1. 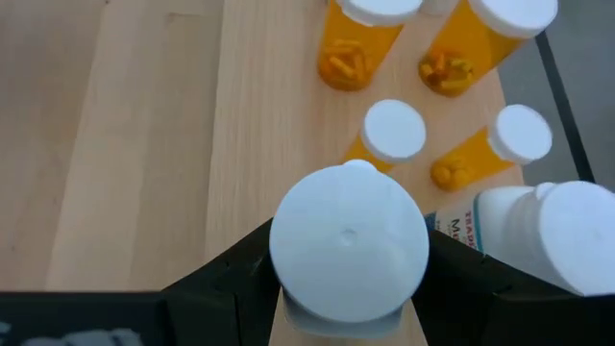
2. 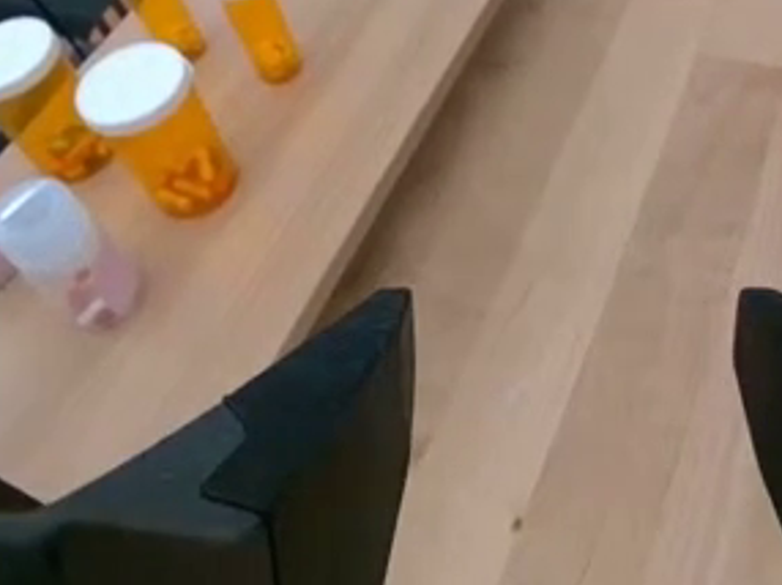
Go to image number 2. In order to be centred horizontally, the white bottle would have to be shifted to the right.
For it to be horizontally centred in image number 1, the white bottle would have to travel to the left.
